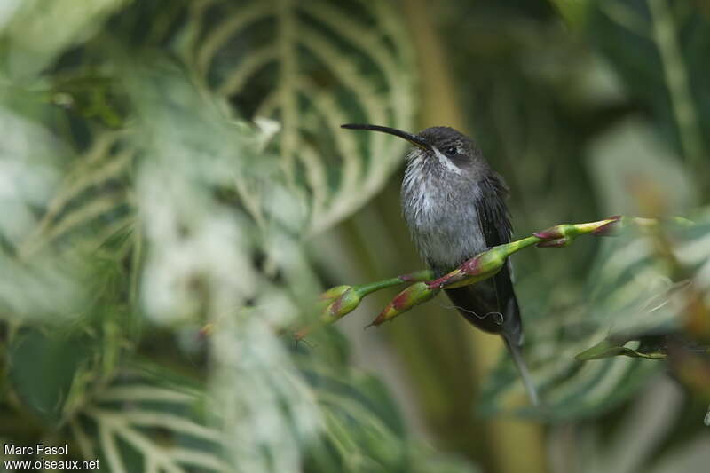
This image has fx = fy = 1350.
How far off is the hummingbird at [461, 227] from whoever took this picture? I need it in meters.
0.459 m.
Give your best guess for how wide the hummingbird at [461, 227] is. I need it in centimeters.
3.4 cm.
